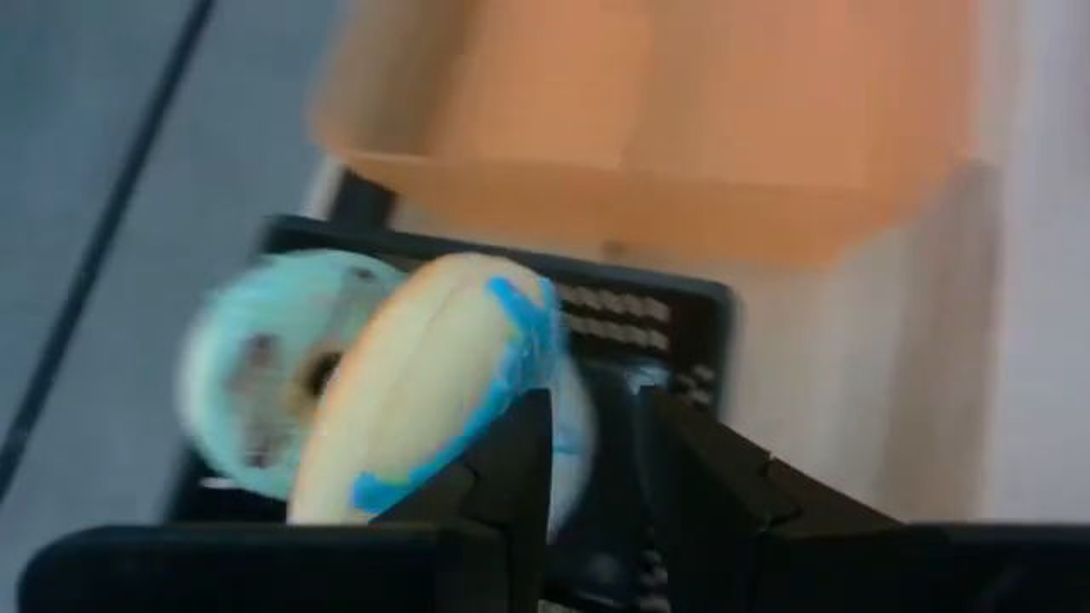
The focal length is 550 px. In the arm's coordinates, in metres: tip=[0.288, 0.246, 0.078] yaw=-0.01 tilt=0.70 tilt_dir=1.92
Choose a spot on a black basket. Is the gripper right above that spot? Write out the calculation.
Black basket: at (670, 327)
Spot straight below the gripper: (651, 438)
Gap right in the picture ~ 0.012 m
Gap up in the picture ~ 0.028 m
Picture right, in the arm's axes = (cos(yaw), sin(yaw)) = (cos(-0.01), sin(-0.01)) = (1.000, -0.010)
Picture up, in the arm's axes = (-sin(yaw), cos(yaw)) = (0.010, 1.000)
Move = gap right * picture right + gap up * picture up = 0.012 * (1.000, -0.010) + 0.028 * (0.010, 1.000) = (0.012, 0.028) m
New position = tip + move = (0.288, 0.246) + (0.012, 0.028) = (0.300, 0.274) m
Distance to move = sqrt(0.012**2 + 0.028**2) = 0.030 m
Lined up (within 0.02 m)? 0.030 >= 0.02, so no
